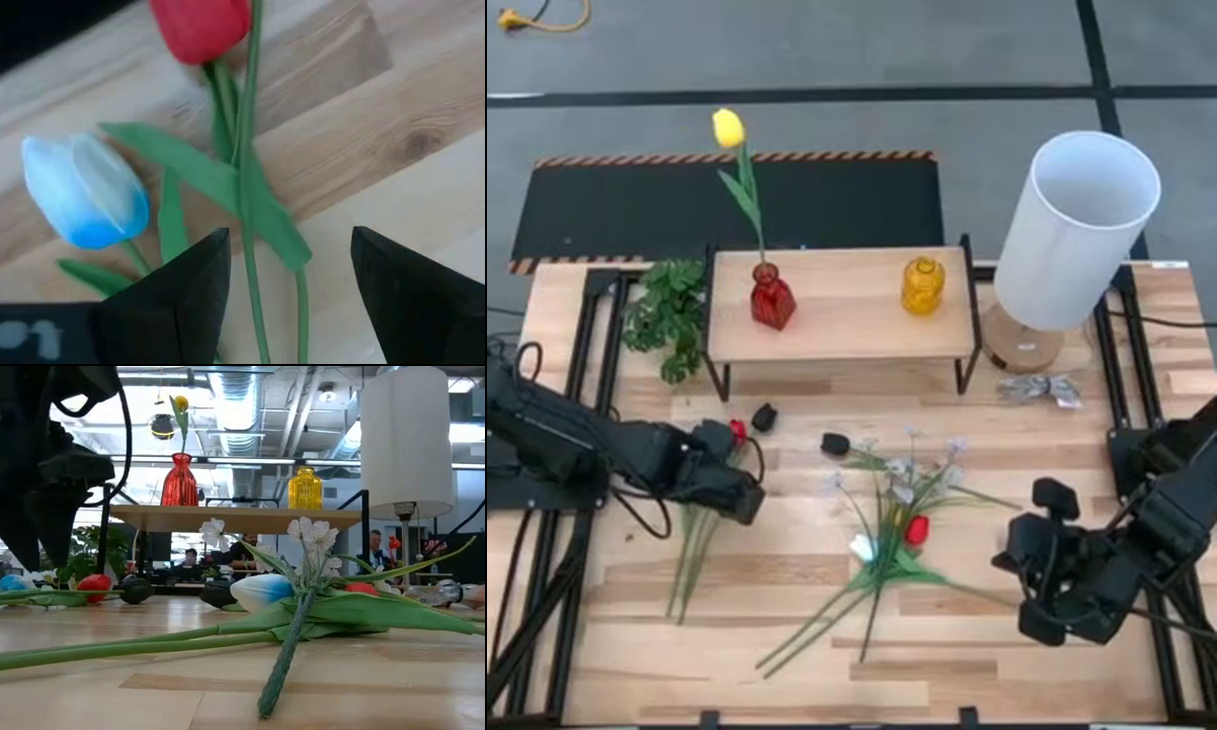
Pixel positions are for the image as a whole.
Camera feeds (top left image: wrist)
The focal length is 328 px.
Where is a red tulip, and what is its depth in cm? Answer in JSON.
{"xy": [200, 24], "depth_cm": 11.5}
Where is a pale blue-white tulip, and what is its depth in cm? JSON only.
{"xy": [86, 192], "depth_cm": 11.5}
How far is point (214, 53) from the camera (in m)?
0.122
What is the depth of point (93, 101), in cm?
14.0
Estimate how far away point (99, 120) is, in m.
0.141
